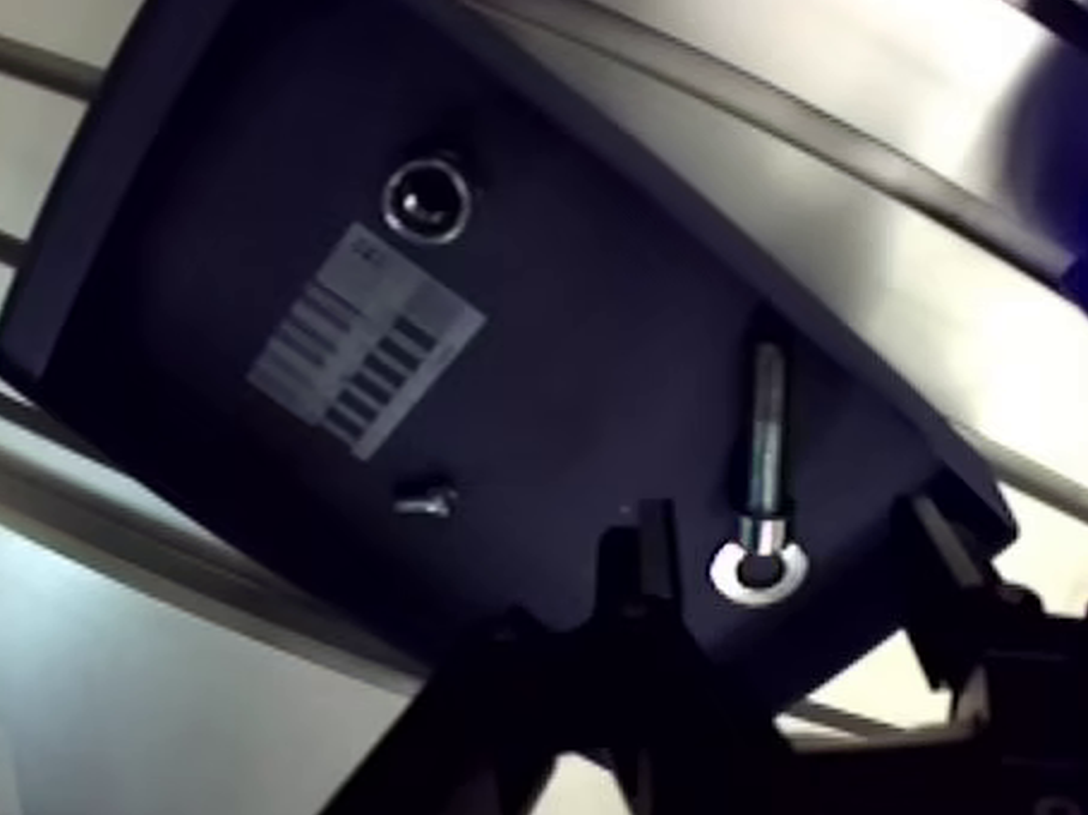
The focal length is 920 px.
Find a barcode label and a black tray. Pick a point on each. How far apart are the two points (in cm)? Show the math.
Barcode label: at (375, 329), depth ≈ 19.7 cm
Black tray: at (291, 82), depth ≈ 16.9 cm
Offset in the image plane ≈ 5.0 cm
Depth offset = 19.7 - 16.9 = 2.8 cm
Total distance = sqrt(offset in the image plane^2 + depth offset^2) = sqrt(5.0^2 + 2.8^2) = 5.7 cm
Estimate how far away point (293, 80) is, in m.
0.168
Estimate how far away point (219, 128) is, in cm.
17.3
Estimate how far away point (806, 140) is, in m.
0.185
